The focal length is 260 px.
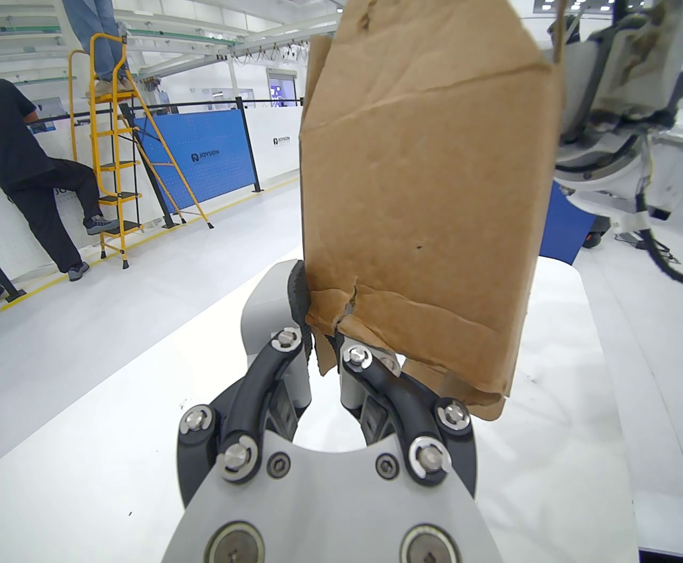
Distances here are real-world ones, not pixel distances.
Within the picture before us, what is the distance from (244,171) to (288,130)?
114.7cm

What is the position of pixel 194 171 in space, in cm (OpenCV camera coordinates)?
(-155.6, -131.5, 282.3)

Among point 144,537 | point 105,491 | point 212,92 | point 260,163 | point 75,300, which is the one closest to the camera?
point 144,537

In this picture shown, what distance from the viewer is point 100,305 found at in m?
1.611

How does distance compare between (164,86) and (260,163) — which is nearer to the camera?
(260,163)

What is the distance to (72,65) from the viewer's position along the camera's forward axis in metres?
1.741

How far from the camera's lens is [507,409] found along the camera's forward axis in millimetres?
284

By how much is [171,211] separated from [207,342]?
9.690 ft

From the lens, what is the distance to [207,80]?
4.800 metres

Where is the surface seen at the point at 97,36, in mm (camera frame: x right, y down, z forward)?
(-1608, -1724, 1506)

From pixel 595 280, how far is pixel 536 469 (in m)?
2.180

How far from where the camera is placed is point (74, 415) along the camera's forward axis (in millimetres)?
294

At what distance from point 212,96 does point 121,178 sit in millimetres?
4030

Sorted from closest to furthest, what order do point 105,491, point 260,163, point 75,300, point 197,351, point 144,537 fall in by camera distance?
1. point 144,537
2. point 105,491
3. point 197,351
4. point 75,300
5. point 260,163

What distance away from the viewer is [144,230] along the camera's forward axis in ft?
8.709

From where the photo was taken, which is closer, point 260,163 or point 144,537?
point 144,537

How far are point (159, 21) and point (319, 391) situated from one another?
6.612 meters

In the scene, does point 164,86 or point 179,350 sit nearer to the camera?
point 179,350

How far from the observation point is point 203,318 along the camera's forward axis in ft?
1.436

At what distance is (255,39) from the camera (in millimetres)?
4685

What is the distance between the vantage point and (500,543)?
18.9 centimetres

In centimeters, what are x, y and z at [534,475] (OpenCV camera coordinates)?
(19.3, 17.9, 22.7)

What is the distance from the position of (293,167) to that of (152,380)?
444.6 cm
